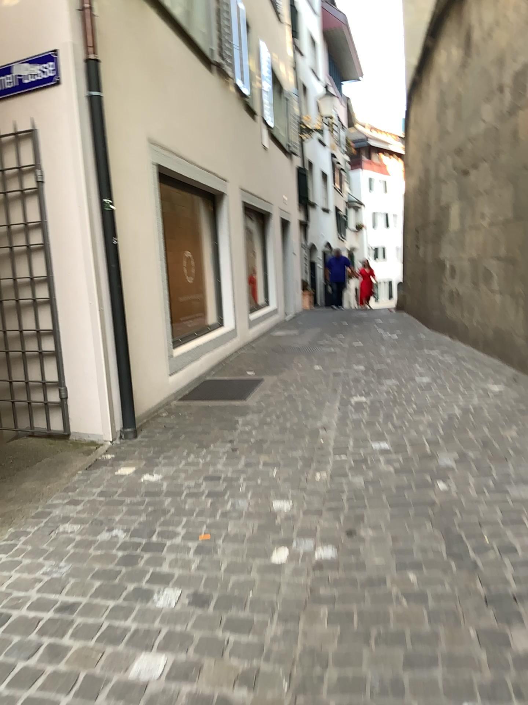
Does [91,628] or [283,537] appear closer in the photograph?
[91,628]

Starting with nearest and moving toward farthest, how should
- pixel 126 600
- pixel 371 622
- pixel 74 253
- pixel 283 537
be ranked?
1. pixel 371 622
2. pixel 126 600
3. pixel 283 537
4. pixel 74 253

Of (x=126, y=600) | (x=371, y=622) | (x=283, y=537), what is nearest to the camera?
(x=371, y=622)

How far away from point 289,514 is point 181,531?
1.70 feet

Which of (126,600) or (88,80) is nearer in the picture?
(126,600)

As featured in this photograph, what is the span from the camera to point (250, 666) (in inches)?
70.7

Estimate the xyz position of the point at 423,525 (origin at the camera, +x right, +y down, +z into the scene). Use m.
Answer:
(0.71, 0.80, 2.59)

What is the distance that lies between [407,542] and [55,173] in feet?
10.3

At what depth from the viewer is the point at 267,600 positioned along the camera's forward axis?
7.01 ft

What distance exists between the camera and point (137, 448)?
12.9 feet

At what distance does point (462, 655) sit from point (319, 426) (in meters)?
2.48

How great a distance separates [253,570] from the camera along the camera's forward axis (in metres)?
2.34

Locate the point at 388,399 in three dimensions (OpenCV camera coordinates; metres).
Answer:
(1.01, 0.44, 4.76)

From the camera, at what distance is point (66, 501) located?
307 centimetres

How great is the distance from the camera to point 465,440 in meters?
3.61

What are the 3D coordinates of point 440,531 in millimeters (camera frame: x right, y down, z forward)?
(763, 803, 2525)

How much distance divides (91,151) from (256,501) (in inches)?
97.7

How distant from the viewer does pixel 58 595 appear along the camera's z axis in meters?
2.19

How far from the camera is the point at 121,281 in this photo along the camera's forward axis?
4168mm

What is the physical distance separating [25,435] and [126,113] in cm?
258

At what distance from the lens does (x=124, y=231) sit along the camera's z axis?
4367 millimetres

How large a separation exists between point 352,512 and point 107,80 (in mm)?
3216
